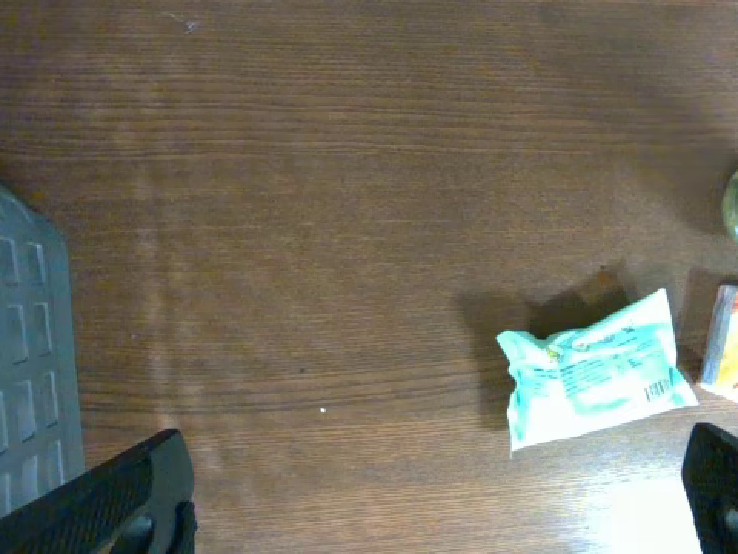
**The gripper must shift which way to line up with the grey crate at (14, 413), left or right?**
left

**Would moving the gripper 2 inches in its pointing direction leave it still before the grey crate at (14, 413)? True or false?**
true

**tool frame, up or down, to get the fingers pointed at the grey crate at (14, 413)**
down

